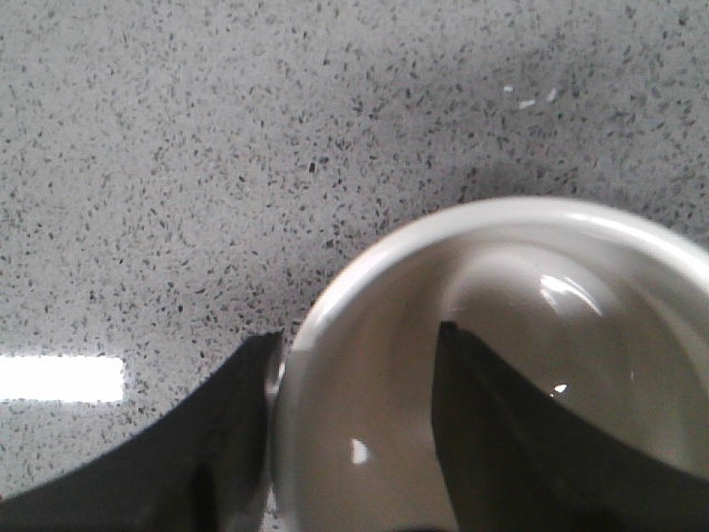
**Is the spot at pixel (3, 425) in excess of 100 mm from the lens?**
Yes.

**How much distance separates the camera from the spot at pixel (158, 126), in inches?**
8.4 in.

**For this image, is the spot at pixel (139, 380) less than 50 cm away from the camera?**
Yes.

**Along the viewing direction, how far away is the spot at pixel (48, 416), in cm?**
21.9 cm.

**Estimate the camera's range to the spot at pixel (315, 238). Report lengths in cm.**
19.7 cm.

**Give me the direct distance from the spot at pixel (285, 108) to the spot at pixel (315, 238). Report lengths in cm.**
5.0 cm.

